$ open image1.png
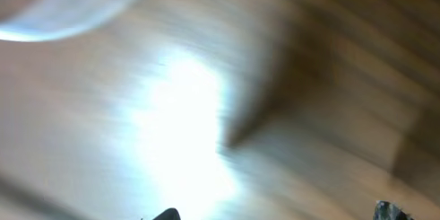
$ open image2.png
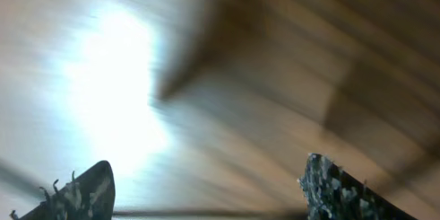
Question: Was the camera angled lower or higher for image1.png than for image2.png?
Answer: higher

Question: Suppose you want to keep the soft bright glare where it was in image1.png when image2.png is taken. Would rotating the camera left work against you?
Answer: no

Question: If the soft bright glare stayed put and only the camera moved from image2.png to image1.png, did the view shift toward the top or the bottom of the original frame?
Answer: the top

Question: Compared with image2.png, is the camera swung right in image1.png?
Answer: no

